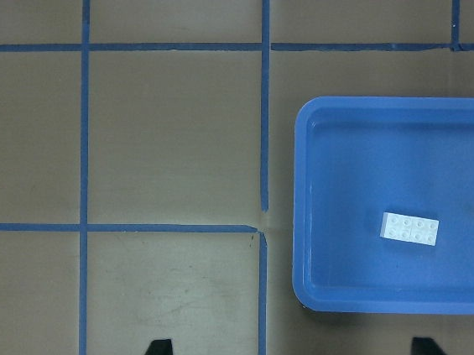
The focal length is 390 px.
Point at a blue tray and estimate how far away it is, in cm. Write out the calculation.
Location: (447, 159)
Endpoints: (411, 312), (413, 98)
Size in the image = sqrt((413 - 411)**2 + (312 - 98)**2) = 214 px
Actual size ~ 26.1 cm
Depth = focal length * actual size / size in the image = 390 * 26.1 / 214 = 47.6 cm
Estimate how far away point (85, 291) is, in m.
0.52
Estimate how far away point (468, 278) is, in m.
0.51
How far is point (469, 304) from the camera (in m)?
0.47
